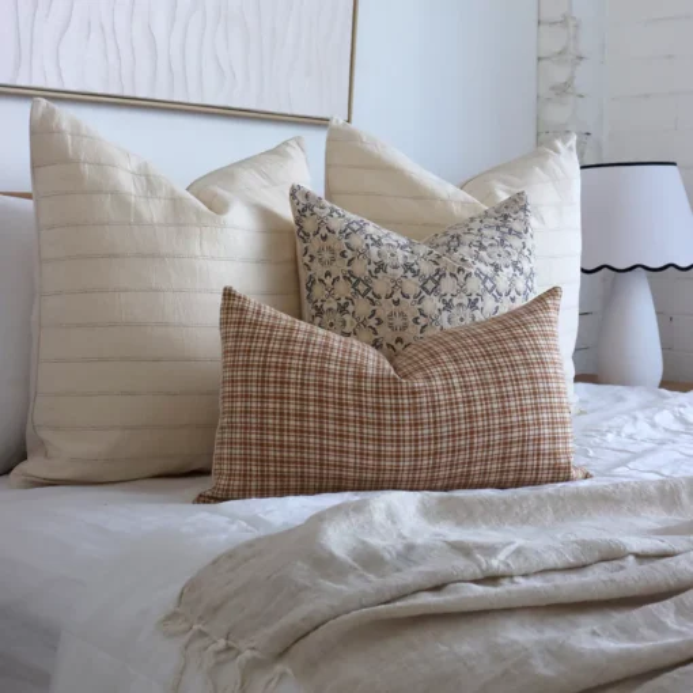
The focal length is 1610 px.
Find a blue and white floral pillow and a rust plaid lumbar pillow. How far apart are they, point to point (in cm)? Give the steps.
Blue and white floral pillow: pixel (408, 272), depth ≈ 284.2 cm
Rust plaid lumbar pillow: pixel (390, 408), depth ≈ 260.4 cm
Difference in the image plane ≈ 23.4 cm
Depth difference = 284.2 − 260.4 = 23.8 cm
Total distance = √(difference in the image plane² + depth difference²) = √(23.4² + 23.8²) = 33.4 cm
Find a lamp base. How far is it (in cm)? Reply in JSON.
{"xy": [629, 334], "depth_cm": 418.6}
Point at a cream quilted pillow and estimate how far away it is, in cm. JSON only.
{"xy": [141, 299], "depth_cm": 276.5}
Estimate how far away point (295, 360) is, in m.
2.608
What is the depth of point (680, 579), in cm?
210.0
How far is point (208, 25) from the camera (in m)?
3.458
